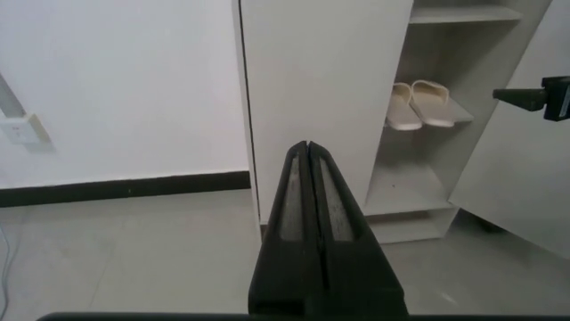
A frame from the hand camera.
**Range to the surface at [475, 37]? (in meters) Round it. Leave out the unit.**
0.52

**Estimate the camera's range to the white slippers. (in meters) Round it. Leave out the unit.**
0.57

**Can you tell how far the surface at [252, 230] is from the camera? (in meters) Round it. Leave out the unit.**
0.70

